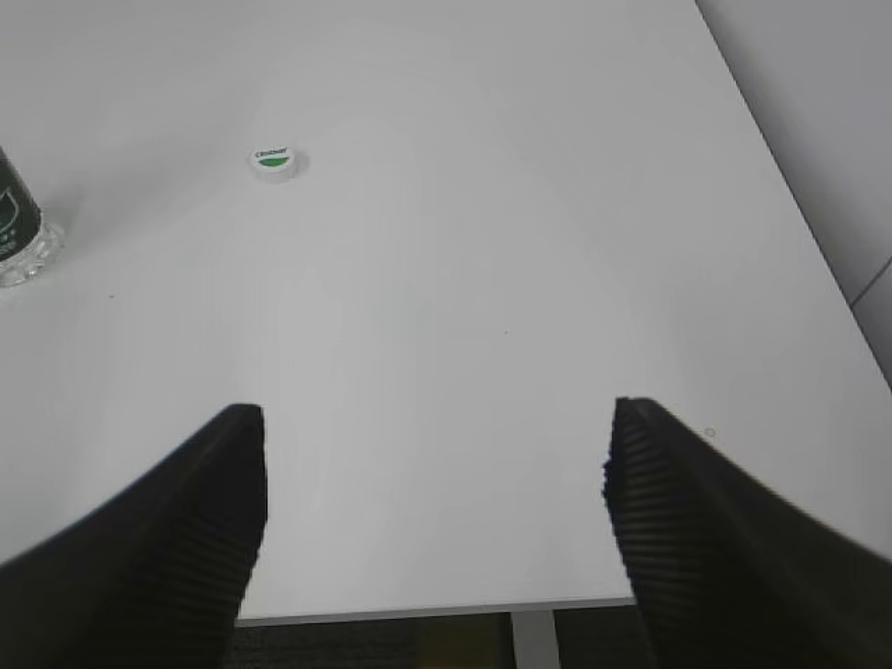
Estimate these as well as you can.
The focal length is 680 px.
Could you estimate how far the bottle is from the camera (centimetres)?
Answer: 41.1 centimetres.
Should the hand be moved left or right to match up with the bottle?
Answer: Left.
